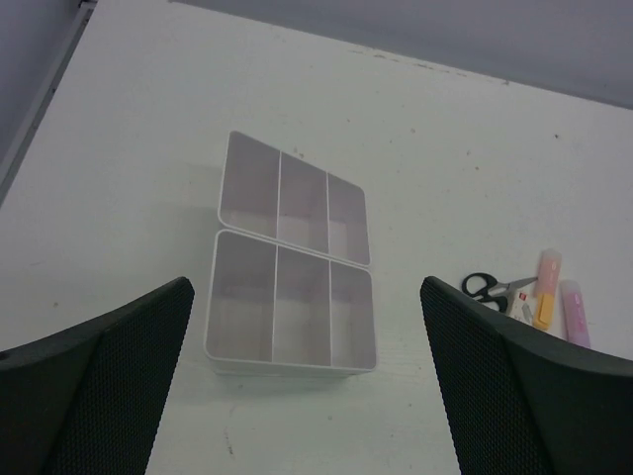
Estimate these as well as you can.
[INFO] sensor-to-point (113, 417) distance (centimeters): 9.5
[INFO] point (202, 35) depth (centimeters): 55.2
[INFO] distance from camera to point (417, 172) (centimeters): 53.3
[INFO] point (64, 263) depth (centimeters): 37.9
